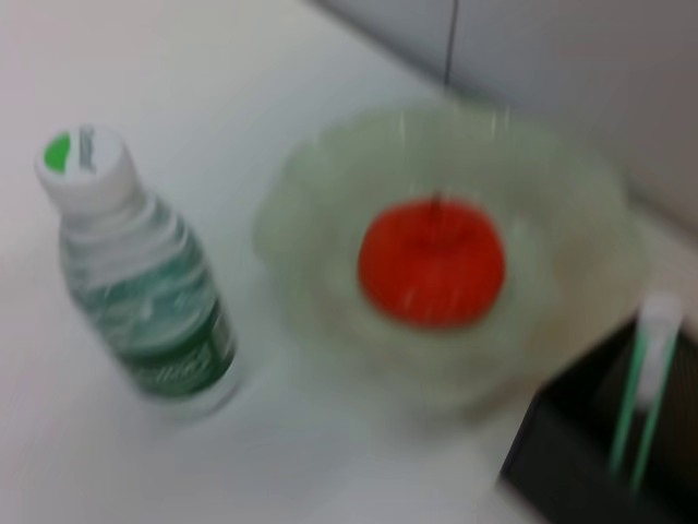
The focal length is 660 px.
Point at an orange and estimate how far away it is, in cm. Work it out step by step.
Location: (431, 261)
Edge pixels: (364, 239), (501, 286)
Apparent size = sqrt((501 - 364)^2 + (286 - 239)^2) = 145 px
Real size ≈ 8.2 cm
Depth = focal length * real size / apparent size = 660 * 8.2 / 145 = 37.3 cm
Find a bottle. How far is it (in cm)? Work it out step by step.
Location: (143, 307)
Edge pixels: (81, 311), (193, 230)
Apparent size = sqrt((193 - 81)^2 + (311 - 230)^2) = 138 px
Real size ≈ 5.6 cm
Depth = focal length * real size / apparent size = 660 * 5.6 / 138 = 26.8 cm
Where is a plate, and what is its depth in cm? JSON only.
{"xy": [328, 164], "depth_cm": 41.7}
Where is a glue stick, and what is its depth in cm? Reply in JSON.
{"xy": [649, 372], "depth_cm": 26.2}
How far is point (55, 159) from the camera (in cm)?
23.2
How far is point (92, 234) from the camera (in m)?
0.251
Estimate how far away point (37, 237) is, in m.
0.439
